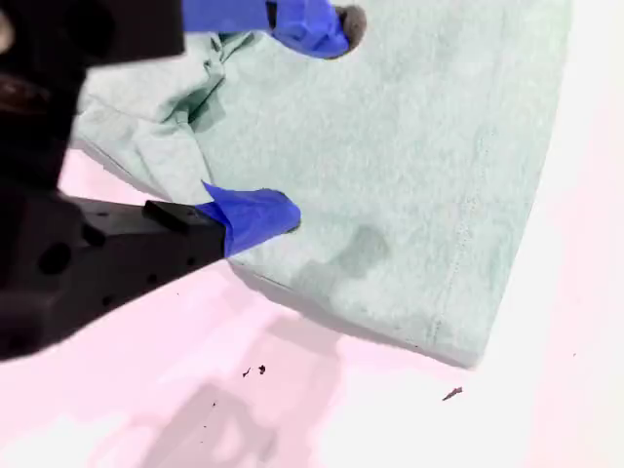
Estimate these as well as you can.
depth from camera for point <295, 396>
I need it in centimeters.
15.2 cm.
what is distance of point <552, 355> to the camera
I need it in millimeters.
133 mm.
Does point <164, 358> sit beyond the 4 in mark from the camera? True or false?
True.
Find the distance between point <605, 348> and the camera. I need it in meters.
0.129 m.
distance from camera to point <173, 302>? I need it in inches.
7.2 in.
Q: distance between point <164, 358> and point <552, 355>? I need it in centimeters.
14.4 cm.
